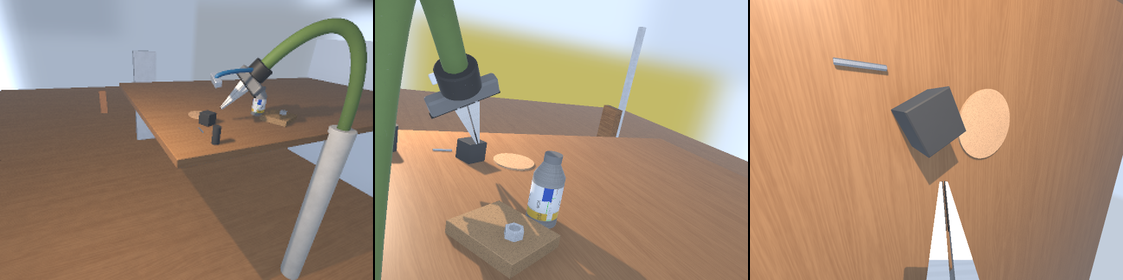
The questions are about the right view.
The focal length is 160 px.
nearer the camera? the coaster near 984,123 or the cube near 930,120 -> the cube
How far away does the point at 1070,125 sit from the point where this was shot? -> 36.0 centimeters
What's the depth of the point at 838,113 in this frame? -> 14.1 centimeters
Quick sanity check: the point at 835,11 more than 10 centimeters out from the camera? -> yep
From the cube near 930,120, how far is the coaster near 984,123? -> 11.6 centimeters
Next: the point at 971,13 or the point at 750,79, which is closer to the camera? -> the point at 750,79
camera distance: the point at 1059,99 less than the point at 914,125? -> nope
